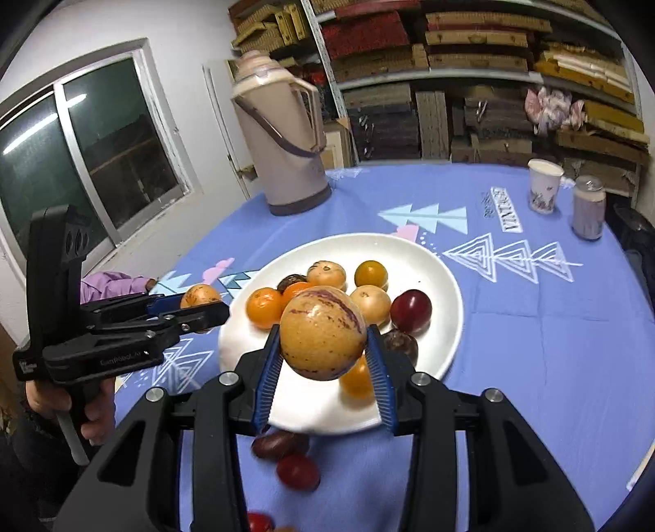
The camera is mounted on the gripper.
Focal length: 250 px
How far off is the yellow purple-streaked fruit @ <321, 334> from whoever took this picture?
About 0.099 m.

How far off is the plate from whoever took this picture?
About 0.260 m.

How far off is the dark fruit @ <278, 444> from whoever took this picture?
About 0.151 m.

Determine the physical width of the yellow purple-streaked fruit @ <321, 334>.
Probably around 0.038 m.

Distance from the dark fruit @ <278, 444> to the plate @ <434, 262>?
Estimated: 0.234 m.

